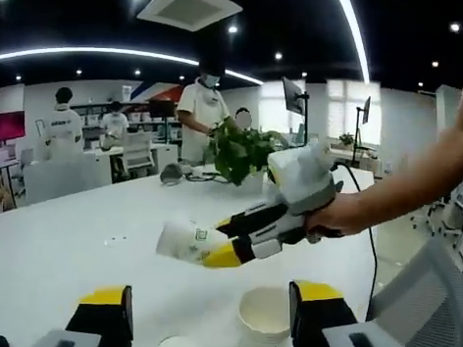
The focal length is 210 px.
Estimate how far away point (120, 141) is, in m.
3.643
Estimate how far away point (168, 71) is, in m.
5.297
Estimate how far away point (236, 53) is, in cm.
407.2
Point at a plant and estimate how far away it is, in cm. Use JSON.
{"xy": [239, 150], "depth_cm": 79.1}
